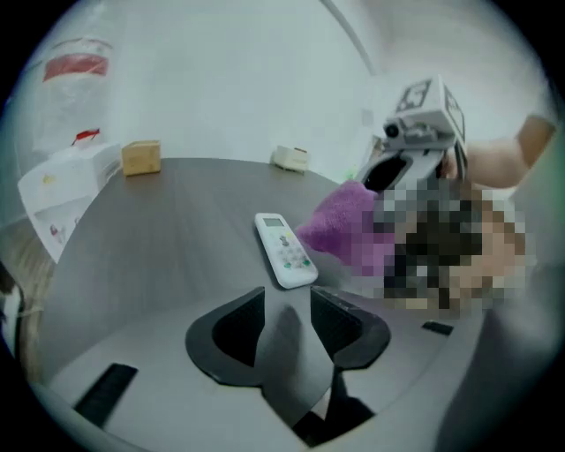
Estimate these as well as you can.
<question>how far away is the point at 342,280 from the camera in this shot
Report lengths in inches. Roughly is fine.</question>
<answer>7 inches</answer>
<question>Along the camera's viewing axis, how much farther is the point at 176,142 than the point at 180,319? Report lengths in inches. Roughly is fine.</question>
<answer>14 inches</answer>
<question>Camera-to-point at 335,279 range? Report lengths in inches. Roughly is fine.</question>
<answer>7 inches</answer>
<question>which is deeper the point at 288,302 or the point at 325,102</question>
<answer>The point at 325,102</answer>
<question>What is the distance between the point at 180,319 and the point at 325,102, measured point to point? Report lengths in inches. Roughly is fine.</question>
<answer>51 inches</answer>
